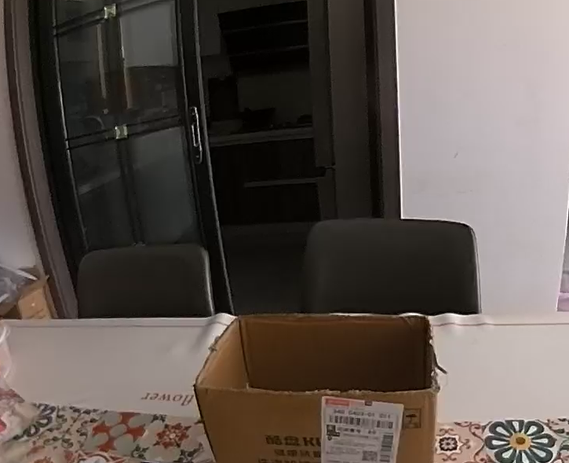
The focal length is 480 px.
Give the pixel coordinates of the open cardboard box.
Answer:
[318,409]

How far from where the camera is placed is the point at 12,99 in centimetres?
183.7

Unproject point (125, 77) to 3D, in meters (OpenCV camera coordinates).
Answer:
(-0.660, -0.642, 1.841)

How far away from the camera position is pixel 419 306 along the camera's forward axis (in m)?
0.975

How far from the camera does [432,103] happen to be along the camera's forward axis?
4.928 ft

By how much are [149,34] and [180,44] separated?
0.163 metres

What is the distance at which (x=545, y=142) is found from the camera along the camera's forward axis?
144.7cm

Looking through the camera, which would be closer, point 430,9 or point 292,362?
point 292,362

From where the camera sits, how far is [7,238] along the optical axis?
205.6cm

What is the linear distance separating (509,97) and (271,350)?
1277 mm

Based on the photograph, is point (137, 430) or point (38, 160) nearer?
point (137, 430)

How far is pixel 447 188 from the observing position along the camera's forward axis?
1.577 meters

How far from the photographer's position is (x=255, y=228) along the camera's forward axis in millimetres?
3856

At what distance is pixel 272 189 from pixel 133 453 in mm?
3253

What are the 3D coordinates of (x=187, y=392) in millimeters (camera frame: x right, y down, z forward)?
(-153, 238, 702)

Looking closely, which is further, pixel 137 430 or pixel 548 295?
pixel 548 295

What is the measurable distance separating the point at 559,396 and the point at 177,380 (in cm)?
58.1

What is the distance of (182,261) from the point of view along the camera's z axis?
101.2 centimetres
